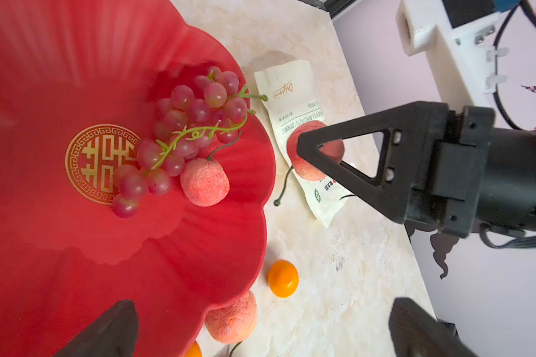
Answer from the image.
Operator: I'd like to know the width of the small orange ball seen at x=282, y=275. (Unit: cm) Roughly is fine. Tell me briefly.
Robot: 3cm
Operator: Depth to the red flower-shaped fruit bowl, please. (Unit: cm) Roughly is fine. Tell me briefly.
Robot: Around 17cm.
